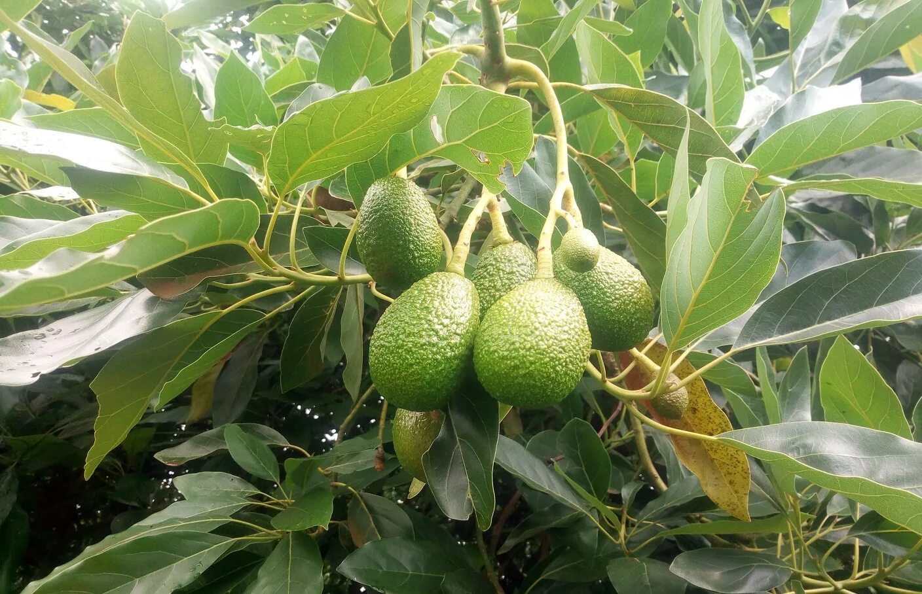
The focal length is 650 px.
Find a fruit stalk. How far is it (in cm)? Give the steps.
Position in the image: (467, 234)
Edge pixels: (452, 271), (488, 190)
Size in pixels = √((488 - 452)² + (271 - 190)²) = 89 px
Physical size ≈ 6.5 cm
Depth = focal length × physical size / size in pixels = 650 × 6.5 / 89 = 47.5 cm
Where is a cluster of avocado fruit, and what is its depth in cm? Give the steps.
Position in the image: (488, 316)
Edge pixels: (388, 306), (648, 331)
Size in pixels = √((648 - 388)² + (331 - 306)²) = 261 px
Physical size ≈ 17.2 cm
Depth = focal length × physical size / size in pixels = 650 × 17.2 / 261 = 42.8 cm
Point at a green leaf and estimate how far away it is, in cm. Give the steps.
Position in the image: (352, 126)
Edge pixels: (269, 172), (458, 56)
Size in pixels = √((458 - 269)² + (172 - 56)²) = 222 px
Physical size ≈ 13.6 cm
Depth = focal length × physical size / size in pixels = 650 × 13.6 / 222 = 39.8 cm
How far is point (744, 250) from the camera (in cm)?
41.8
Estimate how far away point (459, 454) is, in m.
0.443
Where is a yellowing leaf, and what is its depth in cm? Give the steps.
Position in the image: (700, 452)
Edge pixels: (650, 347), (748, 521)
Size in pixels = √((748 - 650)² + (521 - 347)²) = 200 px
Physical size ≈ 16.1 cm
Depth = focal length × physical size / size in pixels = 650 × 16.1 / 200 = 52.3 cm
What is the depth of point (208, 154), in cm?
46.4
